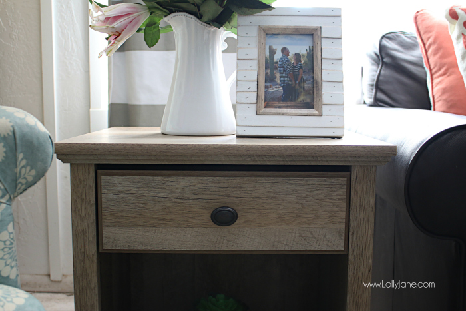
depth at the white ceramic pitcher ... 0.881 m.
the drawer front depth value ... 0.761 m.
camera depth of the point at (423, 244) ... 0.871 m.
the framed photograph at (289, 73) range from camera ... 0.847 m.
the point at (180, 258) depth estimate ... 1.153 m.
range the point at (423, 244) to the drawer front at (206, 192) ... 0.423 m.
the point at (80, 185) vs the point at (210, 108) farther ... The point at (210, 108).
